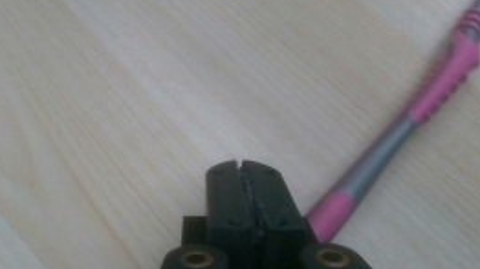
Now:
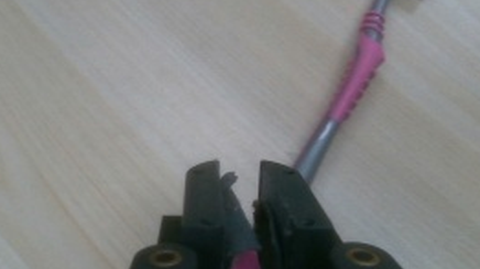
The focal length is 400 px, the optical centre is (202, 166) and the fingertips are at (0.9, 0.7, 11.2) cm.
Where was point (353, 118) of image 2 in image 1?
[433, 123]
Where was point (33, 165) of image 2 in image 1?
[67, 167]
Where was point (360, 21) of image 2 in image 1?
[456, 19]
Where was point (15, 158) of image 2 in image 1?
[47, 158]
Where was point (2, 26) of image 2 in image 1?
[35, 11]
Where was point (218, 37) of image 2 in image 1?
[281, 30]
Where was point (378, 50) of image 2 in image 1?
[474, 52]
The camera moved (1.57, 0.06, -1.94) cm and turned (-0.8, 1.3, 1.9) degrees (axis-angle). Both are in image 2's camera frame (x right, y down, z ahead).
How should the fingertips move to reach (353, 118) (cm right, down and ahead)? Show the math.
Same point in image 1: (433, 123)
Lens distortion: small
With the camera's turn undone = (433, 123) rotated by (0.8, -1.3, -1.9) degrees = (420, 111)
Parallax in x = 420 - 353 = 67 px
Pixels from centre = 420 - 202 = 218 px
Depth = (focal length × move right - pixels from centre × move ahead) / parallax = (400 × 1.57 - 218 × (-1.94)) / 67 = (628 - (-422.92)) / 67 = 1050.92 / 67 = 15.7 cm
Right of the camera = (x - centre x) × depth / focal length = (353 - 202) × 15.7 / 400 = 5.9 cm
Down from the camera = (y - centre y) × depth / focal length = (118 - 166) × 15.7 / 400 = -1.9 cm
From the fingertips = (right, down, depth) - fingertips = (5.9, -1.9, 15.7) - (0.9, 0.7, 11.2) = (5.0, -2.6, 4.5) cm
Would closing now pinch that exact spot? no
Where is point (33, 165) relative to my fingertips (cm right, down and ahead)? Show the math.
Same point in image 1: (67, 167)
Lens distortion: small
With the camera's turn undone = (67, 167) rotated by (0.8, -1.3, -1.9) degrees = (57, 166)
Parallax in x = 57 - 33 = 24 px
Pixels from centre = 57 - 202 = -145 px
Depth = (focal length × move right - pixels from centre × move ahead) / parallax = (400 × 1.57 - (-145) × (-1.94)) / 24 = (628 - 281.3) / 24 = 346.7 / 24 = 14.4 cm
Right of the camera = (x - centre x) × depth / focal length = (33 - 202) × 14.4 / 400 = -6.1 cm
Down from the camera = (y - centre y) × depth / focal length = (165 - 166) × 14.4 / 400 = 0.0 cm
From the fingertips = (right, down, depth) - fingertips = (-6.1, 0.0, 14.4) - (0.9, 0.7, 11.2) = (-7.0, -0.7, 3.2) cm
Would closing now pinch that exact spot? no
